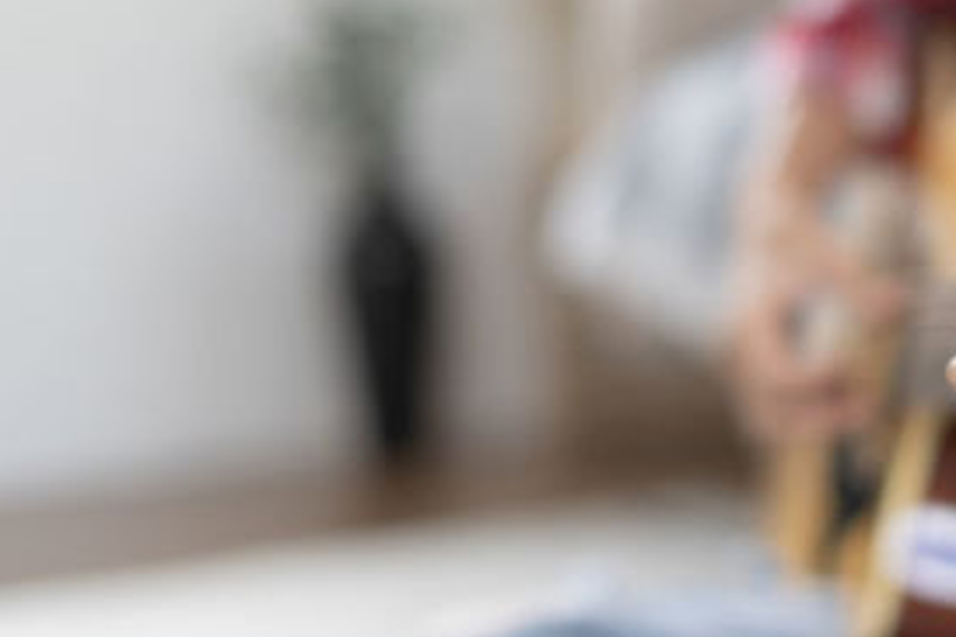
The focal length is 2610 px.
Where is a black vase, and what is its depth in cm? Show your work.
Position in the image: (390, 316)
Endpoints: (379, 176), (400, 463)
Size in pixels = √((400 − 379)² + (463 − 176)²) = 288 px
Actual size ≈ 40.2 cm
Depth = focal length × actual size / size in pixels = 2610 × 40.2 / 288 = 364.3 cm
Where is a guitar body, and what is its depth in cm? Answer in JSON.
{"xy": [936, 460], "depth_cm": 184.7}
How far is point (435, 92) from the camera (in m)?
3.824
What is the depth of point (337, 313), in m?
3.740
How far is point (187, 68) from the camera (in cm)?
355.8
